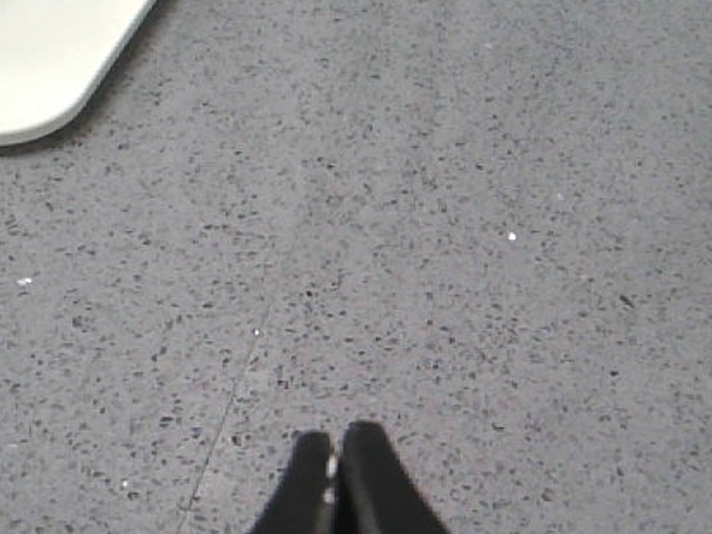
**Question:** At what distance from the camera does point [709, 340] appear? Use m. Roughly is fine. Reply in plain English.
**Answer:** Point [709, 340] sits 0.30 meters from the camera.

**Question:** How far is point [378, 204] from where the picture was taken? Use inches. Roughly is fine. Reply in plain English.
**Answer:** The camera sees point [378, 204] at a depth of 13 inches.

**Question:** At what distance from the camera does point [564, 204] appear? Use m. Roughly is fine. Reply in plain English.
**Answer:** The distance from the camera to point [564, 204] is 0.33 meters.

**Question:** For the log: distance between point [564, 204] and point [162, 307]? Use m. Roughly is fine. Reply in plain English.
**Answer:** Measured in 3D, the distance from point [564, 204] to point [162, 307] is 0.16 meters.

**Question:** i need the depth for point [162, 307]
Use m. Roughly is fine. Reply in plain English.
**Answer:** In camera coordinates, point [162, 307] has a depth of 0.28 meters.

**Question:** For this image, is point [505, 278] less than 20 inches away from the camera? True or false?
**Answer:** True

